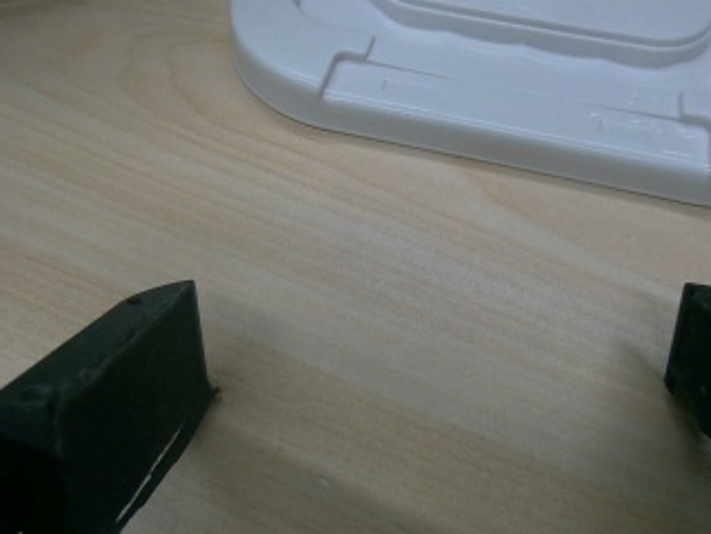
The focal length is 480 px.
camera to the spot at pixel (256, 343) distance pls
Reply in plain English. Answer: In camera coordinates, the spot at pixel (256, 343) has a depth of 10.3 cm.
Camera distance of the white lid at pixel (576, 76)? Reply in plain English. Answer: In camera coordinates, the white lid at pixel (576, 76) has a depth of 12.3 cm.
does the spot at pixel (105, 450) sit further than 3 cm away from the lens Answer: Yes.
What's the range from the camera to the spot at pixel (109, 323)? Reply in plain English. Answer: In this image, the depth of the spot at pixel (109, 323) is roughly 7.0 cm.
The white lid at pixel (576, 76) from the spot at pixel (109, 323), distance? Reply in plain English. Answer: The vector from the white lid at pixel (576, 76) to the spot at pixel (109, 323) has a length of 12.2 cm.
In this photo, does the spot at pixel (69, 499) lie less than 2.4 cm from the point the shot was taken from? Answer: No.
